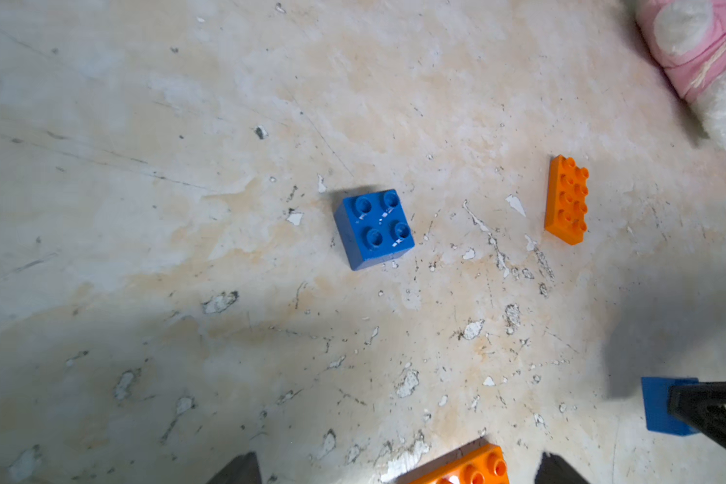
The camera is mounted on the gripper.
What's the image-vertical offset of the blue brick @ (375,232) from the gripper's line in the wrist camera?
Up: 3.8 cm.

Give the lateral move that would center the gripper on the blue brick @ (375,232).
Left: 1.4 cm.

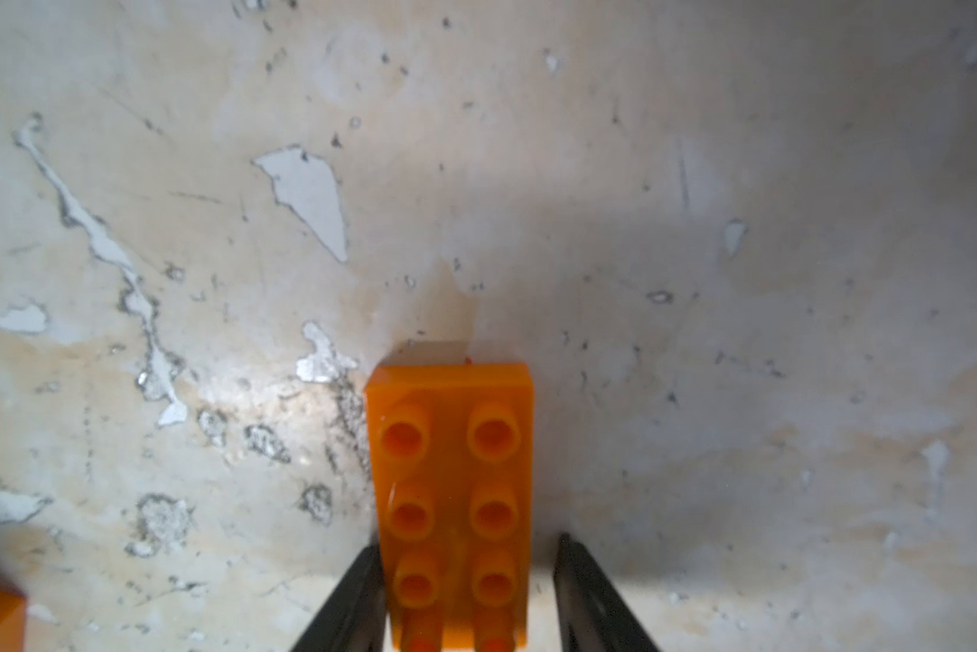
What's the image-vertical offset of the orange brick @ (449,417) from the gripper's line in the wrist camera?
Up: 4.4 cm.

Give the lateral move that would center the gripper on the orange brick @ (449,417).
Left: 0.2 cm.

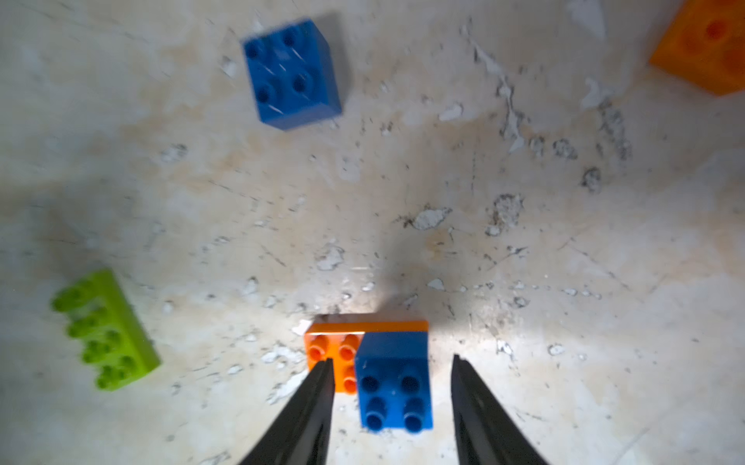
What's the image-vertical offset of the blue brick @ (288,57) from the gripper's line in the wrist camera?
Up: 9.8 cm.

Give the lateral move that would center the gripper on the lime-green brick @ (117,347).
Left: 15.5 cm.

